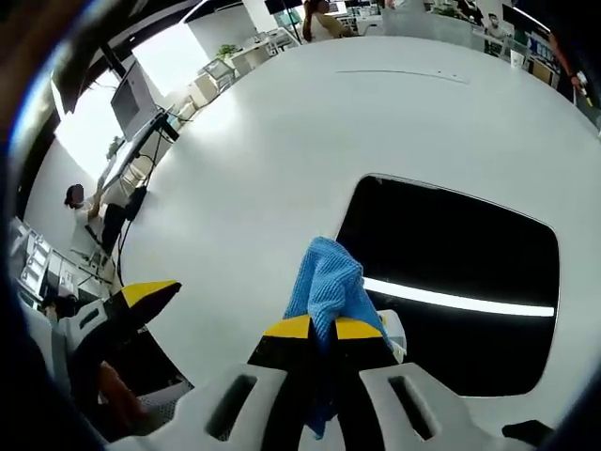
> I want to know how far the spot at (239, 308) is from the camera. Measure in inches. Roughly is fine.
6 in
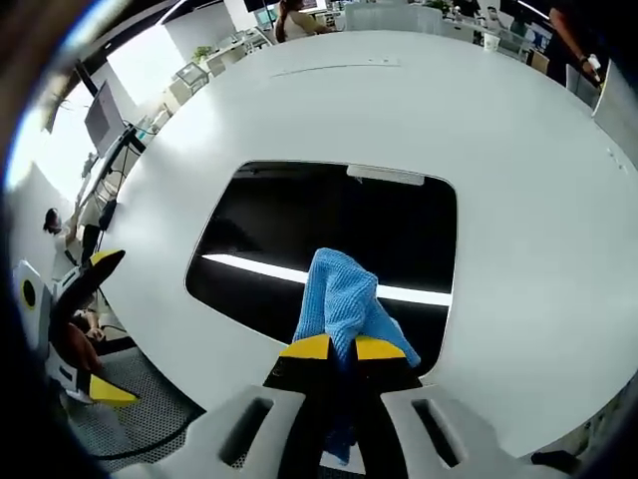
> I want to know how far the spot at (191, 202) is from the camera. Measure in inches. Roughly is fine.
9 in
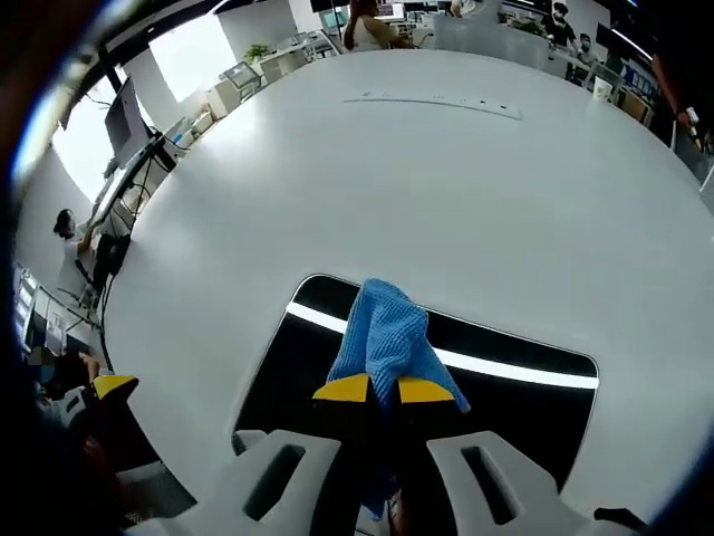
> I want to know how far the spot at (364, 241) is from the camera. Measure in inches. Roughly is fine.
7 in
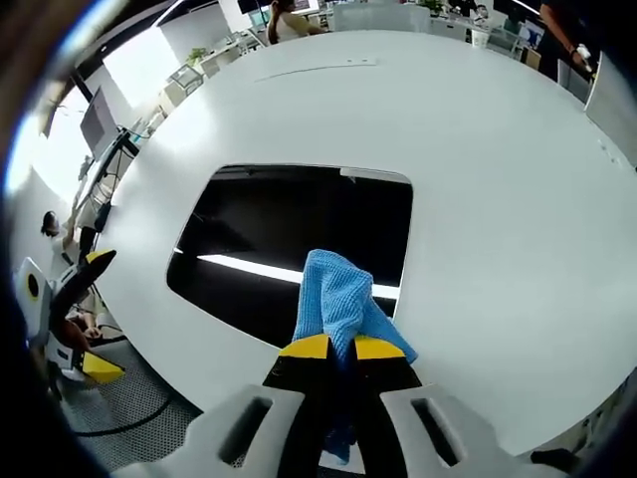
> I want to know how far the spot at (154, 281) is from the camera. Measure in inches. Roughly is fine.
7 in
